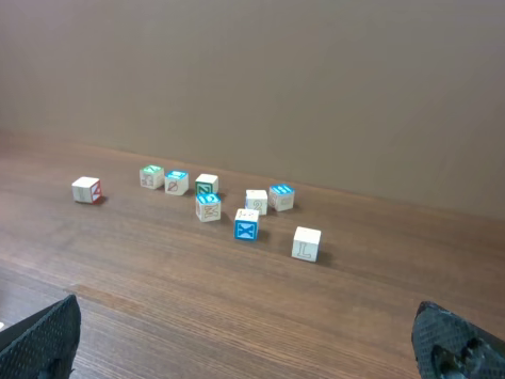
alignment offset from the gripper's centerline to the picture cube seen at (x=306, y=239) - Right by 7.0 cm / down by 15.8 cm.
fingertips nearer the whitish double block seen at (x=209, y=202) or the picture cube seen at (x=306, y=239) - The picture cube.
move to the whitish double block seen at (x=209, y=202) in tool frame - Left by 5.6 cm / down by 14.7 cm / forward by 36.9 cm.
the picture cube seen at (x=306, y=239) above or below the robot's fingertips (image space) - Above.
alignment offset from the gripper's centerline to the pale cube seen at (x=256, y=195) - Right by 1.1 cm / down by 15.3 cm.
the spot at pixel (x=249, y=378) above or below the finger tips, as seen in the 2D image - Below.
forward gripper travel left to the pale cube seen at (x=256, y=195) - 40.2 cm.
